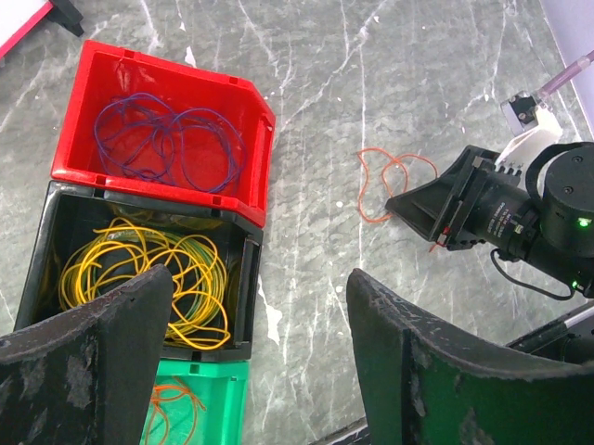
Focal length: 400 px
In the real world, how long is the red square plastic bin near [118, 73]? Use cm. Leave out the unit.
18.3
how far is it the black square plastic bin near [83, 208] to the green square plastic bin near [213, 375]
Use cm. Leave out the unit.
16.6
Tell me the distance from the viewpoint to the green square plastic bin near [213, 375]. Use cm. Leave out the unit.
30.3
